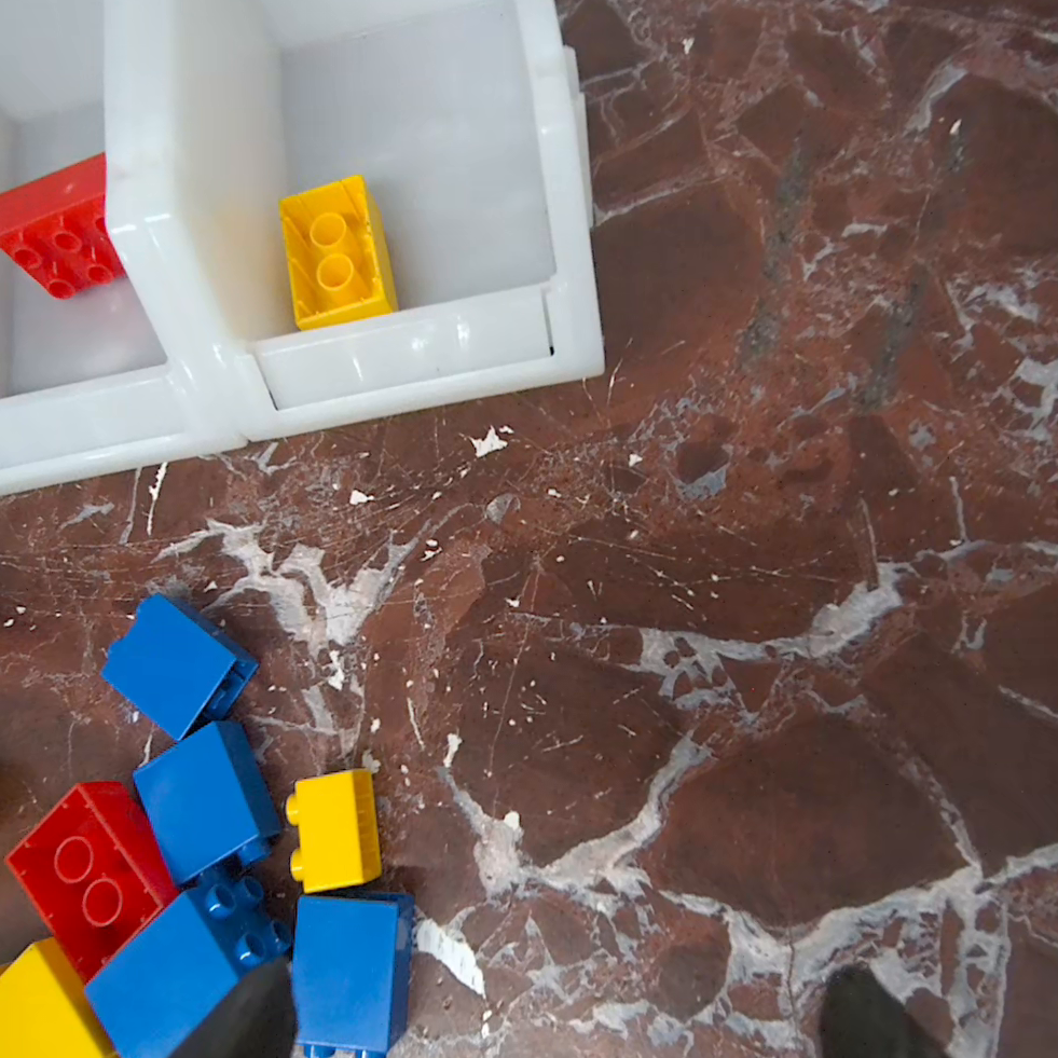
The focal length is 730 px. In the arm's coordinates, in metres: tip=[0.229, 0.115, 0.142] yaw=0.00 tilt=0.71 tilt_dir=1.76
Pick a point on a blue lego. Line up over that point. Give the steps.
Blue lego: at (351, 976)
Where the gripper would land: (612, 864)
Gap right in the picture ≈ -0.076 m
Gap up in the picture ≈ -0.028 m
Picture right, in the arm's axes = (cos(yaw), sin(yaw)) = (cos(0.00), sin(0.00)) = (1.000, 0.000)
Picture up, in the arm's axes = (-sin(yaw), cos(yaw)) = (0.000, 1.000)
Move = gap right × picture right + gap up × picture up = -0.076 × (1.000, 0.000) + (-0.028) × (0.000, 1.000) = (-0.076, -0.028) m
Target = tip + move = (0.229, 0.115) + (-0.076, -0.028) = (0.153, 0.087) m
Distance to move = √((-0.076)² + (-0.028)²) = 0.081 m
Lined up before moving (within 0.02 m)? 0.081 ≥ 0.02, so no
